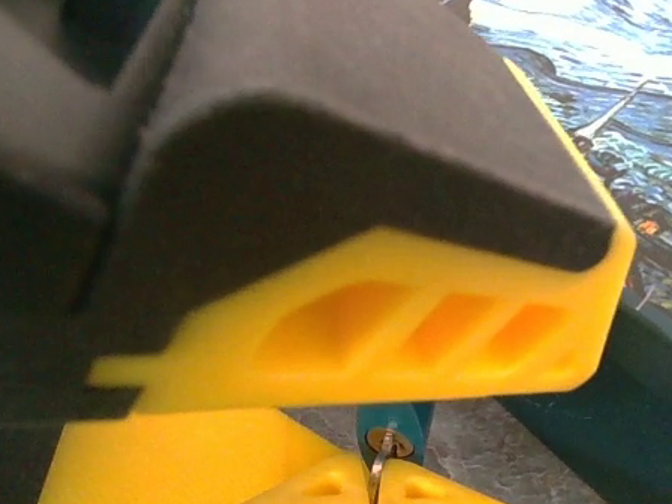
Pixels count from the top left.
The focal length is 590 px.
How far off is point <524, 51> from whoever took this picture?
about 123 millimeters
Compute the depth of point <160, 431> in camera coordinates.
about 99 millimeters
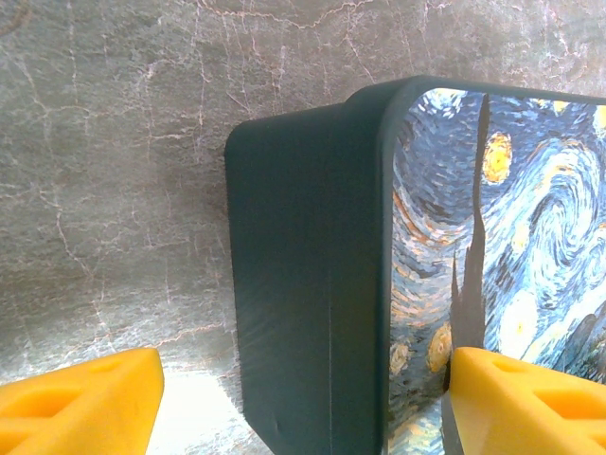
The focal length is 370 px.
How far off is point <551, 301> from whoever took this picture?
about 121 millimeters
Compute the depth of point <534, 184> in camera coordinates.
about 101 millimeters
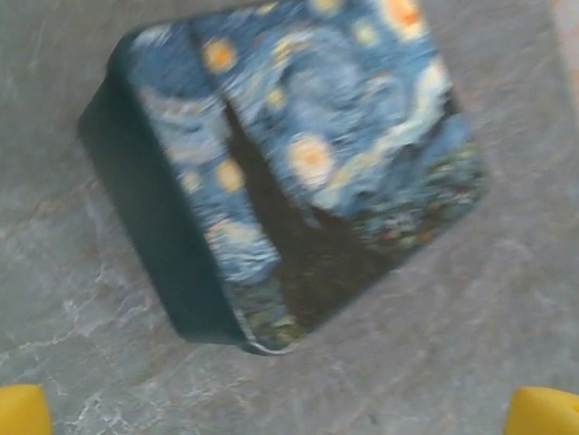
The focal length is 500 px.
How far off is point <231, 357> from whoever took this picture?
about 252 millimeters
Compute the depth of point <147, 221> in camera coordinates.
about 205 millimeters
